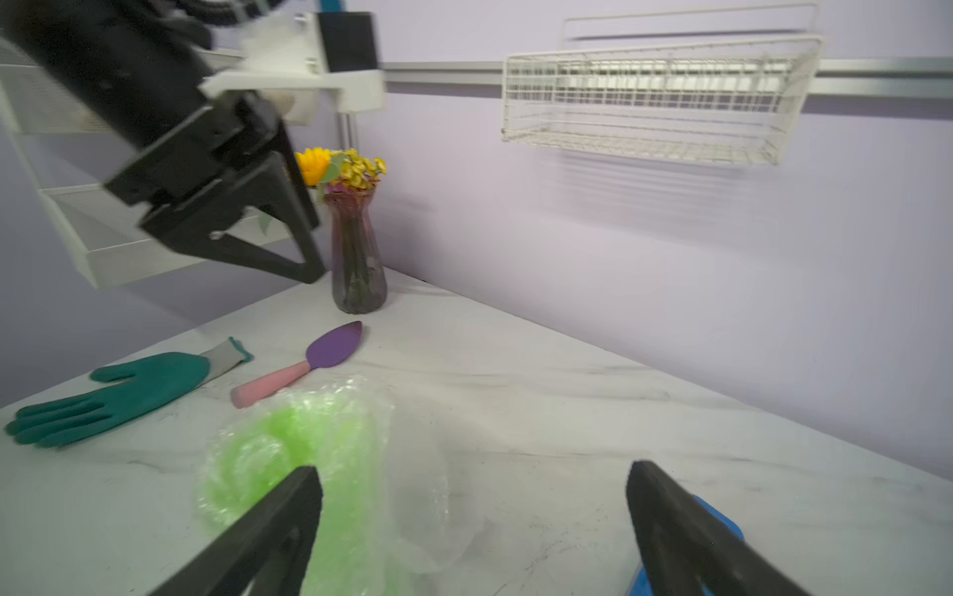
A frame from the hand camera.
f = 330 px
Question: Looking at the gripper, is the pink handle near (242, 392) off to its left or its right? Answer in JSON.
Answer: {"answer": "left"}

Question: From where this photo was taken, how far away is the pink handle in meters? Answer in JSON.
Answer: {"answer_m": 0.418}

